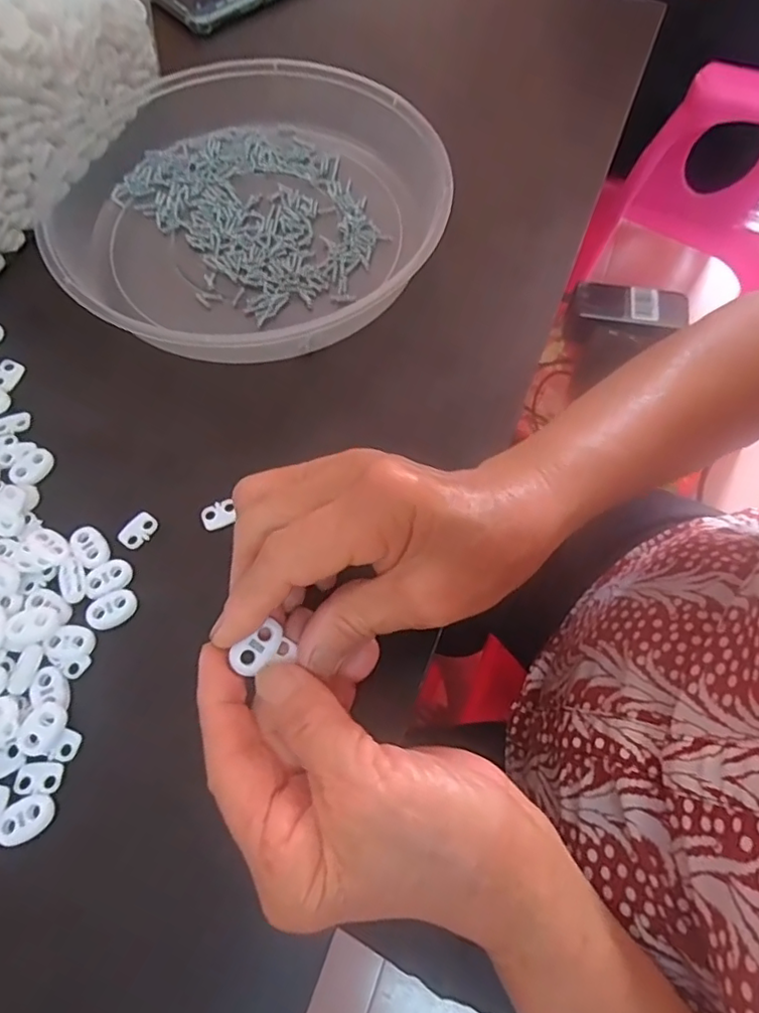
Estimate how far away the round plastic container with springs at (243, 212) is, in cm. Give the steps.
Edges: (36, 225), (447, 225)
Actual span ≈ 25.4 cm
Apparent span = 447 - 36 = 411 px
Focal length ≈ 590 px
Distance = focal length × actual span / apparent span = 590 × 25.4 / 411 = 36.5 cm
